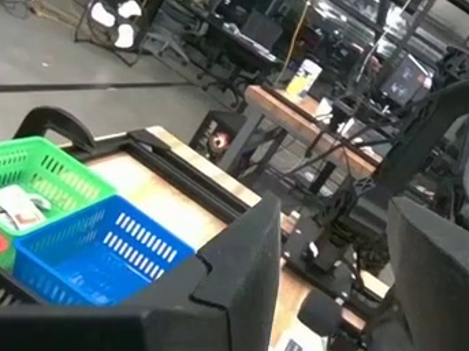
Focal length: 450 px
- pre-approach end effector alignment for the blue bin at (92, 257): Left 22.5 cm / down 21.3 cm.
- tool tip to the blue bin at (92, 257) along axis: 29.5 cm.
